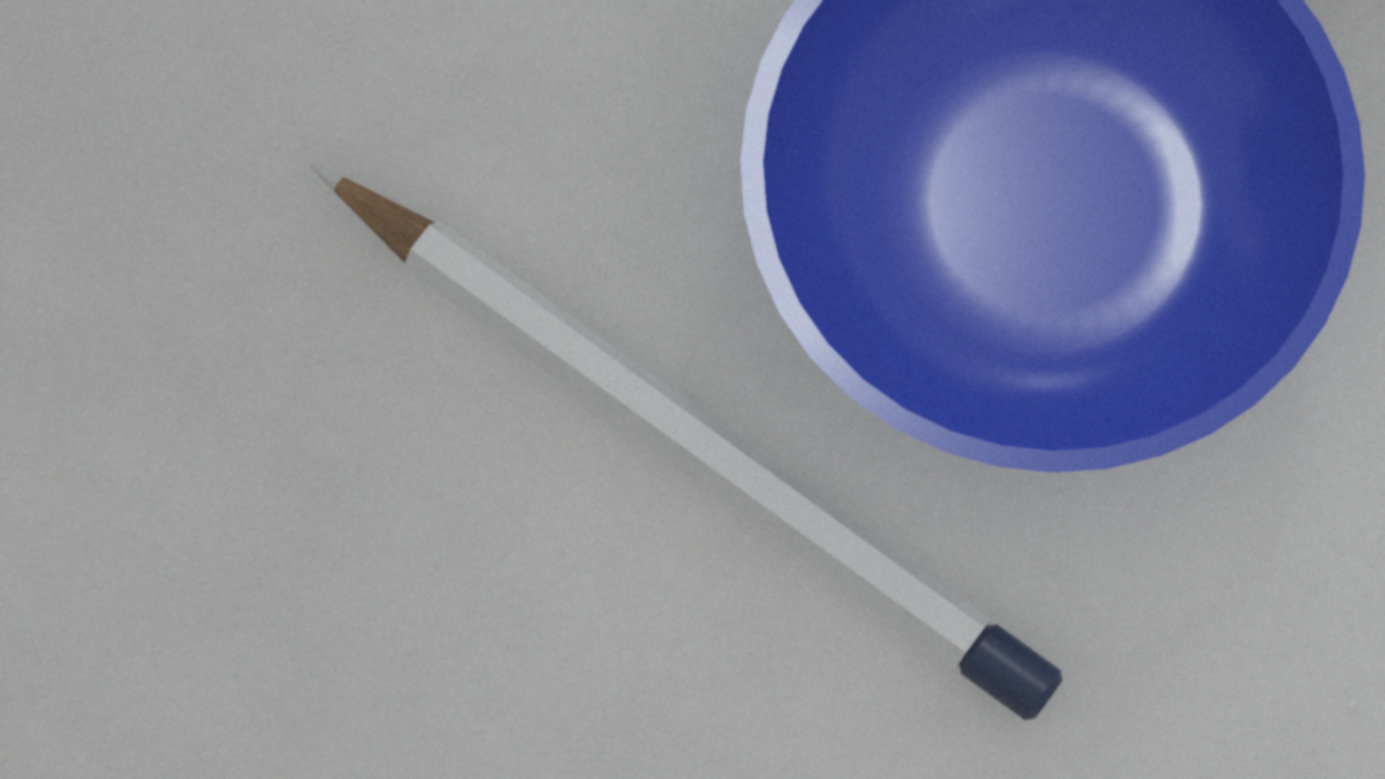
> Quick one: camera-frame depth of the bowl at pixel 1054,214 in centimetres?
60.4 cm from the camera.
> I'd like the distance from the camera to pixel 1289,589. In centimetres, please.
59.6 cm, roughly.
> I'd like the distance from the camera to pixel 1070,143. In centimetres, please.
That's 60.7 cm.
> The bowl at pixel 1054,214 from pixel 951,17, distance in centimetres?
Best guess: 3.2 cm.
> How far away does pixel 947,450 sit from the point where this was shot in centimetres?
About 57.9 cm.
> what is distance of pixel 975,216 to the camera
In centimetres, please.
I'd say 60.4 cm.
